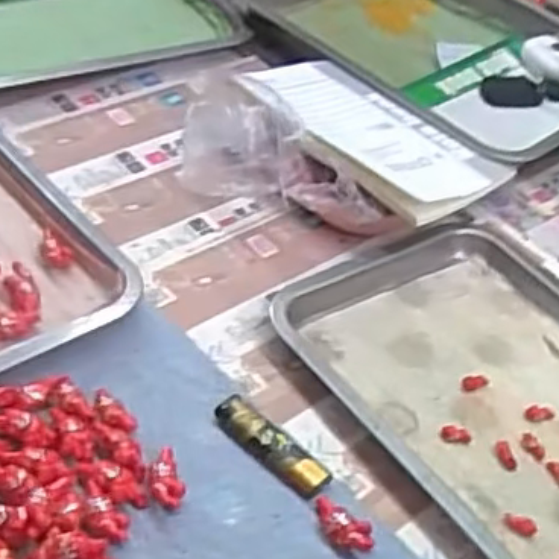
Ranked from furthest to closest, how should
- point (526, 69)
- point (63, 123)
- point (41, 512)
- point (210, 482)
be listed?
point (526, 69), point (63, 123), point (210, 482), point (41, 512)

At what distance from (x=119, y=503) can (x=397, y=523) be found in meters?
0.16

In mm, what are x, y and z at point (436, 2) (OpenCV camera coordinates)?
(166, -291, 967)

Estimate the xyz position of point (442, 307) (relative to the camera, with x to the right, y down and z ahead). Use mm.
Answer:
(117, 21, 630)

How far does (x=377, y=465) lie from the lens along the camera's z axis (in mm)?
515

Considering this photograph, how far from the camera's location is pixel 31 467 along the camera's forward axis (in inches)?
18.54

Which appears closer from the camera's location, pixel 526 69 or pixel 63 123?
pixel 63 123

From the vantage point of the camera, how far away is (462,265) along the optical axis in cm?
66.3

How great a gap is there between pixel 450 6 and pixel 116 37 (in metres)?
0.36

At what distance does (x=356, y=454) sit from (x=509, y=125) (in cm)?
42.0

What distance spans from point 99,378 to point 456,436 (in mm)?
225

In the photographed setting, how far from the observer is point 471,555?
1.564 ft

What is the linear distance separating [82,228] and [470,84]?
414mm

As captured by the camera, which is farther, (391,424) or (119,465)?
(391,424)

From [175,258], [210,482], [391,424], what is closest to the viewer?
[210,482]

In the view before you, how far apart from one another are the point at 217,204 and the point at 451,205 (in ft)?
0.57

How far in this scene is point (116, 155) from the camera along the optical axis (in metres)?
0.71

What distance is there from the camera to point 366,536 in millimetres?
465

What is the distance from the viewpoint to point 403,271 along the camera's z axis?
0.65 metres

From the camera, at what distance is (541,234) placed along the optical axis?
0.70 m

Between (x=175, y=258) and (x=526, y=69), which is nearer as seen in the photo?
(x=175, y=258)

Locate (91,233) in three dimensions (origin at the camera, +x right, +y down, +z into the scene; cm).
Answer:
(-13.2, -3.1, 62.0)

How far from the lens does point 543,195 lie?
0.75 meters
